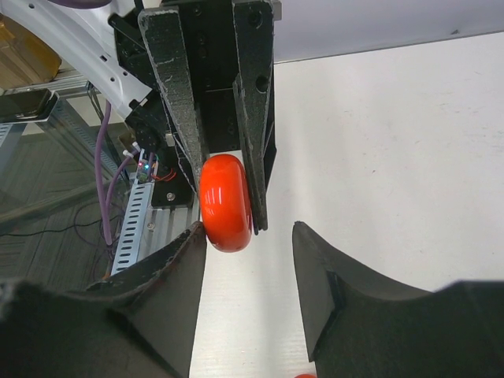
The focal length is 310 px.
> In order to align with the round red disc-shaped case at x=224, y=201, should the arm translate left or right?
left
